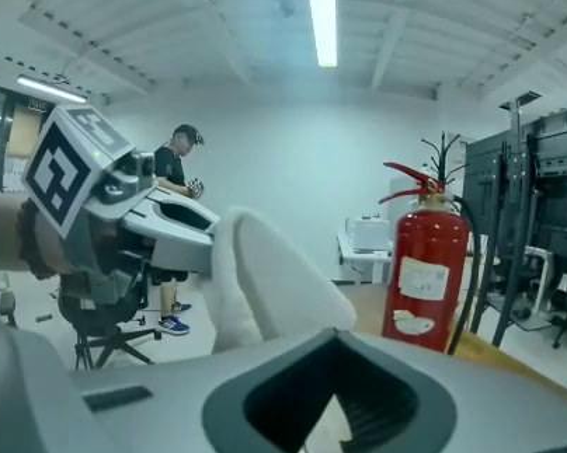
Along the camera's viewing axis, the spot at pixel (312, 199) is 257 cm out.
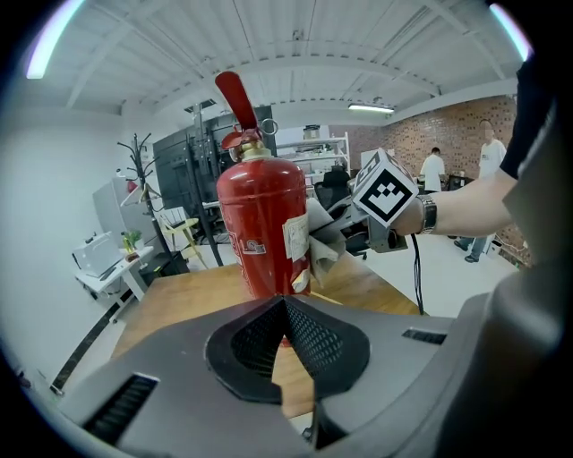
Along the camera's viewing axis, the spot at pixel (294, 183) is 16 cm out.
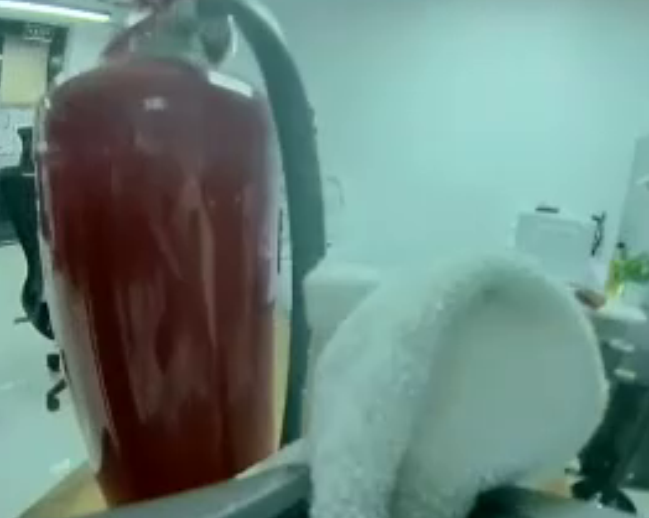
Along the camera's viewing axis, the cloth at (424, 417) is 7 cm out.
